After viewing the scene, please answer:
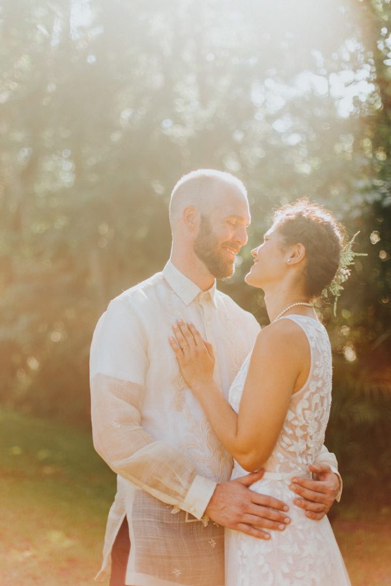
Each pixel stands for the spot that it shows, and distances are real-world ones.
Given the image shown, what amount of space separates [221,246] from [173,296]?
1.03 feet

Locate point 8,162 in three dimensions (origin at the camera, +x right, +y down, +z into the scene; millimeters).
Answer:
(-4232, -2951, 14992)

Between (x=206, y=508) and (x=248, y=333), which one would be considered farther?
(x=248, y=333)

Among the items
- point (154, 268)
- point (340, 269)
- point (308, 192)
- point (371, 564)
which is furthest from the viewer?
point (154, 268)

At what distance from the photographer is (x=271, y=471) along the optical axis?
2586mm

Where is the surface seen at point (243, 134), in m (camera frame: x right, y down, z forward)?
(0.83, -2.76, 11.54)

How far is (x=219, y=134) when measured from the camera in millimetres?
11070

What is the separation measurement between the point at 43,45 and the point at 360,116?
710cm

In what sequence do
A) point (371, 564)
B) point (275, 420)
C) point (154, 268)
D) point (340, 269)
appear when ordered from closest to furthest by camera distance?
point (275, 420), point (340, 269), point (371, 564), point (154, 268)

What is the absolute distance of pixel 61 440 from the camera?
12305 mm

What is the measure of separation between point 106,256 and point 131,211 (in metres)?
1.04

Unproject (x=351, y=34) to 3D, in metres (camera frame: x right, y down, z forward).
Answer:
(2.04, -3.38, 8.67)

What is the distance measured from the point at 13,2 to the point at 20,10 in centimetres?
14

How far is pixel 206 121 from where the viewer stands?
11102mm

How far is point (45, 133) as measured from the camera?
13.9 metres

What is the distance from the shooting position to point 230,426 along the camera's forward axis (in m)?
2.55

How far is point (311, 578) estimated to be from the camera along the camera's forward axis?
2465 mm

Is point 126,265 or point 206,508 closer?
point 206,508

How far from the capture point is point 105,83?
42.2ft

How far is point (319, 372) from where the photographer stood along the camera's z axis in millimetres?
2566

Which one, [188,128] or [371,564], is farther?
[188,128]

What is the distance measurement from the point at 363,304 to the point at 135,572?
18.4 ft

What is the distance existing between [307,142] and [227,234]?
7.30 metres
